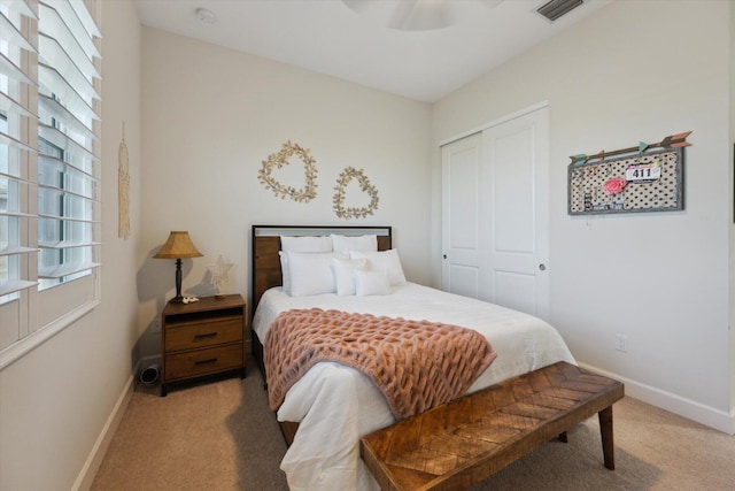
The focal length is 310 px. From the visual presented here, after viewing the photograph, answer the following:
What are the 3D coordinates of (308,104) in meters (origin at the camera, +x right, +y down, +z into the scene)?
(-0.61, -1.46, 3.23)

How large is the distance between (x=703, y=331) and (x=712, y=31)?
180cm

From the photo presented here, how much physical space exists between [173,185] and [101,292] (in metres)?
1.34

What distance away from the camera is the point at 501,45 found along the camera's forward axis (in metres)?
2.78

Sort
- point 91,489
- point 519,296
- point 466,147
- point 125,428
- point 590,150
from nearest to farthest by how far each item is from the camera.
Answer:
point 91,489 < point 125,428 < point 590,150 < point 519,296 < point 466,147

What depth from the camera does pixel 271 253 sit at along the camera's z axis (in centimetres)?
299

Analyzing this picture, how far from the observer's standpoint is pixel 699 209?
191 centimetres

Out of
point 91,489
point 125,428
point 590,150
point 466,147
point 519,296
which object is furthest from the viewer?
point 466,147

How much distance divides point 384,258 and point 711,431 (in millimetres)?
2431

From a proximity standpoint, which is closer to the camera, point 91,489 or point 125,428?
point 91,489

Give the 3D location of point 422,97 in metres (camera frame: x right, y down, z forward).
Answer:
(0.66, -1.80, 3.81)

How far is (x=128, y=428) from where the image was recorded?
1.84m

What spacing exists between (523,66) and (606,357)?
8.45 feet

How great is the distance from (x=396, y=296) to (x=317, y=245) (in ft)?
3.12

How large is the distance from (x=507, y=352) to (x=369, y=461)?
0.93 metres

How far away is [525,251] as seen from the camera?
292 centimetres

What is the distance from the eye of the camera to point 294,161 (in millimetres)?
3150

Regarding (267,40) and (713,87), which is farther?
(267,40)

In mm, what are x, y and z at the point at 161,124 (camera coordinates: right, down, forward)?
(-1719, -1005, 2609)

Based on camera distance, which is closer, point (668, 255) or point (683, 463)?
point (683, 463)

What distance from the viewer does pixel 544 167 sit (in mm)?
2738

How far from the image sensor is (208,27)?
8.41 ft

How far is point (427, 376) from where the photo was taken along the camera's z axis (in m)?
1.38
